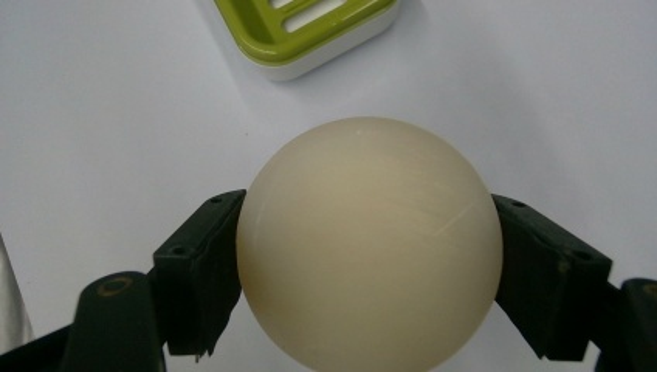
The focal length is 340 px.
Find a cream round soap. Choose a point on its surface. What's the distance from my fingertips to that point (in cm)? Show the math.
Where the fingertips would meet: at (354, 205), depth: about 11.2 cm
Cream round soap: at (371, 234), depth: about 7.3 cm
Forward = object depth - fingertip depth = 7.3 - 11.2 = -3.9 cm
Right of the fingertips: about 0.1 cm
Down from the fingertips: about 0.4 cm
Distance = sqrt(forward^2 + right^2 + down^2) = sqrt((-3.9)^2 + 0.1^2 + 0.4^2) = 3.9 cm
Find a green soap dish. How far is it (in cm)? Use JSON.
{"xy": [264, 27], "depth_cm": 19.3}
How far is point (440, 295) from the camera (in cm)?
7.4
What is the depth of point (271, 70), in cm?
17.6
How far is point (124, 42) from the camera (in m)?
0.21
